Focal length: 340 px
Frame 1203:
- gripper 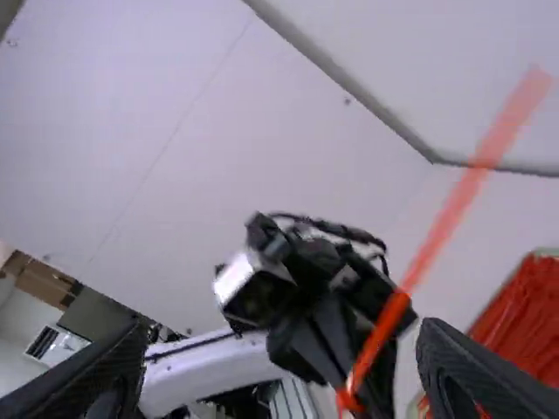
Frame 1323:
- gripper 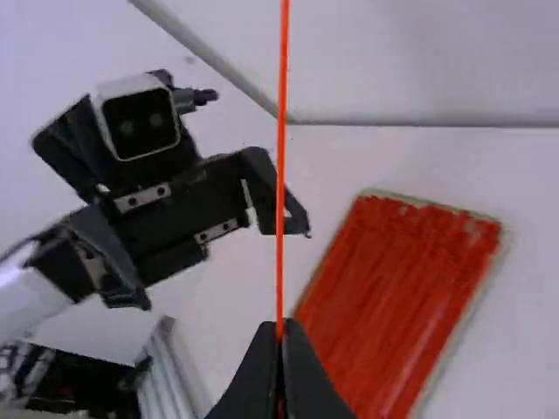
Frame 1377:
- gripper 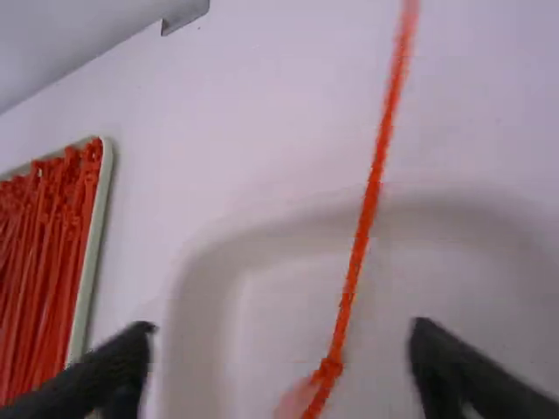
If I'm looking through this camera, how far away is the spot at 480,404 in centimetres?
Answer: About 6.3 cm
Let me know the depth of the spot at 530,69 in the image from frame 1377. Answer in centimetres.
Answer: About 17.4 cm
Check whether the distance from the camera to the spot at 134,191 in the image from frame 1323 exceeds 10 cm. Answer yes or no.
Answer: Yes
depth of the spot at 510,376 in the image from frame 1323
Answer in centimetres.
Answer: About 34.3 cm
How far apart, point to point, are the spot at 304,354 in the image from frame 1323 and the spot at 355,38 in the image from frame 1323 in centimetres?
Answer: About 53.9 cm
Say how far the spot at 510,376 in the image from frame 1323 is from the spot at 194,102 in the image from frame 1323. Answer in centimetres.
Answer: About 39.3 cm
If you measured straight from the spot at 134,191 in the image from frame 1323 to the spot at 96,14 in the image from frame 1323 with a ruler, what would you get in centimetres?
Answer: About 67.3 cm
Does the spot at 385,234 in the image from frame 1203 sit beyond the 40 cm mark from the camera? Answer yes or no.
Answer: Yes
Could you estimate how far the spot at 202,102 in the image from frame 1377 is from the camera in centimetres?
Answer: About 29.3 cm
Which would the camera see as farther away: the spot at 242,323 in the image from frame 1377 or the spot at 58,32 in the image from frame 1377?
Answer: The spot at 58,32 in the image from frame 1377
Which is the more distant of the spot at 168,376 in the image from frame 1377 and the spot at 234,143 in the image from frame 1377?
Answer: The spot at 234,143 in the image from frame 1377
